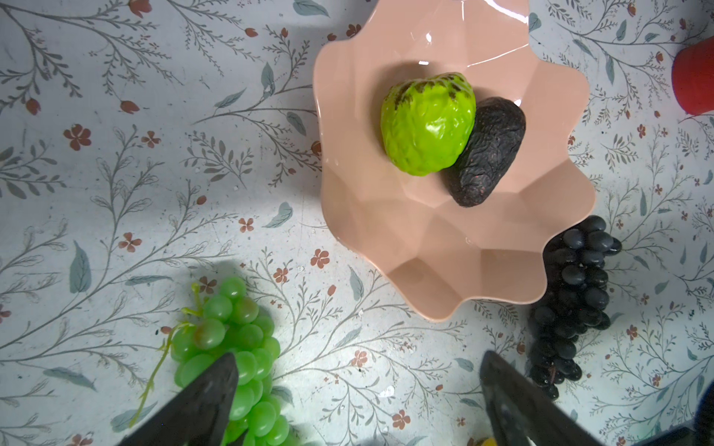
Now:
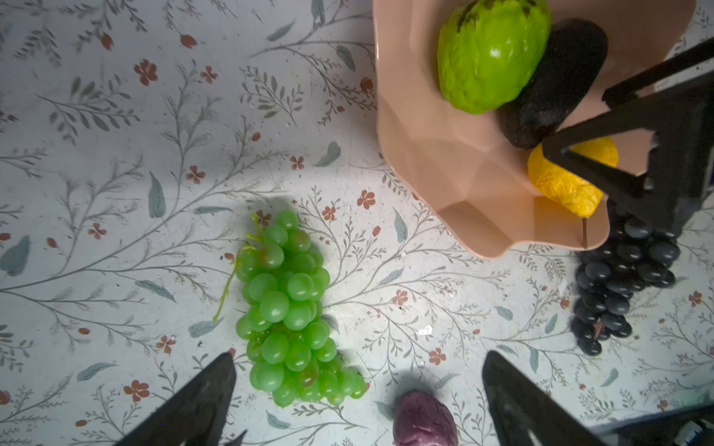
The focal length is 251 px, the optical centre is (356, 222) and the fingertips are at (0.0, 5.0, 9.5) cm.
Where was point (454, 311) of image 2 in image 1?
[416, 368]
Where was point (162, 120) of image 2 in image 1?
[94, 185]
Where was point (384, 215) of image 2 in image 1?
[339, 273]
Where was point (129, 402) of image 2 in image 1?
out of view
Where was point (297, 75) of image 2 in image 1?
[246, 139]
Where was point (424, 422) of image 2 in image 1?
out of view
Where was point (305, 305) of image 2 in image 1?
[247, 388]
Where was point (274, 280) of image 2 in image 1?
[211, 361]
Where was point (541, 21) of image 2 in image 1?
[467, 103]
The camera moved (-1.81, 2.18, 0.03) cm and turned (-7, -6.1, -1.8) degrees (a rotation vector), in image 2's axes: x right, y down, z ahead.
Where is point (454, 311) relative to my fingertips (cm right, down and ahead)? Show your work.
Match in image 1: (416, 368)
Lens distortion: small, but non-square pixels can throw off triangulation
Depth by eye ≈ 25.7 cm
Right of the camera ≈ 10.1 cm
Down from the camera ≈ 8.6 cm
From the fingertips = (right, down, depth) - fingertips = (10.1, 8.6, 25.7) - (0.0, 5.0, 9.5) = (10.1, 3.6, 16.2) cm
If I closed now, would that point be between the fingertips? no
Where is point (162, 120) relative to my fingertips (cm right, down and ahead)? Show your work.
Match in image 1: (94, 185)
Lens distortion: small, but non-square pixels can throw off triangulation
Depth by eye ≈ 20.0 cm
Right of the camera ≈ -15.5 cm
Down from the camera ≈ -7.7 cm
From the fingertips = (right, down, depth) - fingertips = (-15.5, -7.7, 20.0) - (0.0, 5.0, 9.5) = (-15.5, -12.7, 10.5) cm
If I closed now, would that point be between the fingertips? no
